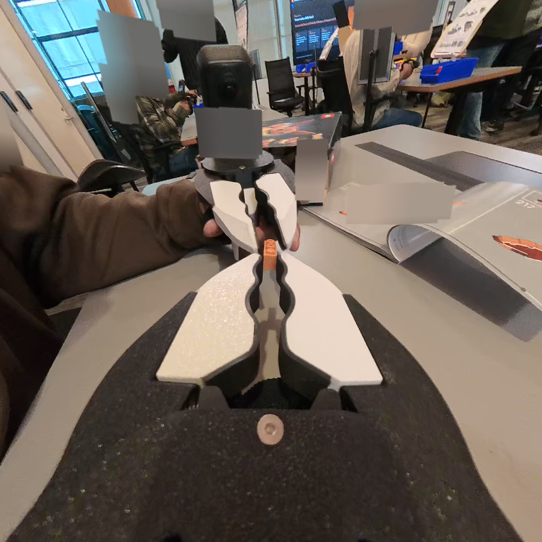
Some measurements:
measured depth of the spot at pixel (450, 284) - 23.1 cm
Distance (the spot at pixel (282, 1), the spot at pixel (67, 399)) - 727.9 cm
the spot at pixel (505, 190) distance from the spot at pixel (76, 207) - 49.7 cm
